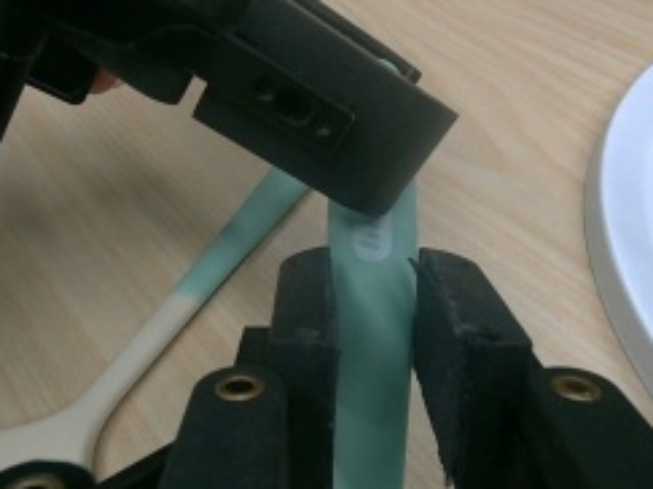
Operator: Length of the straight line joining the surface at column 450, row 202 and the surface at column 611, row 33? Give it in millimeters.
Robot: 109mm
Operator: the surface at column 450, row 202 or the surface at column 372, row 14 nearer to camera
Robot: The surface at column 450, row 202
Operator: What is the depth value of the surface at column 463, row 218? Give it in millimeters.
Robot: 178mm
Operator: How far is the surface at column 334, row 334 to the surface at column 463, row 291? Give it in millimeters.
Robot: 21mm
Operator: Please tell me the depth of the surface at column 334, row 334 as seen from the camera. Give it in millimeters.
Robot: 75mm
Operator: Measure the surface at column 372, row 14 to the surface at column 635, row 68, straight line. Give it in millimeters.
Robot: 102mm
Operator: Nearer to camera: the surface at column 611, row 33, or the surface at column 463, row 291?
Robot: The surface at column 463, row 291
